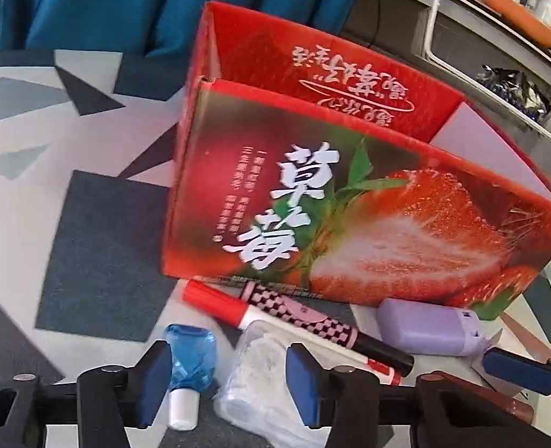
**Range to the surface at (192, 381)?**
18.2 centimeters

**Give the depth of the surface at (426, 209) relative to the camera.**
22.6 centimeters

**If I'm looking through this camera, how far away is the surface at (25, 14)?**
40.3 centimeters

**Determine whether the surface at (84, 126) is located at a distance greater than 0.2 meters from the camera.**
Yes

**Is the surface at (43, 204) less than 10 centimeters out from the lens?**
No

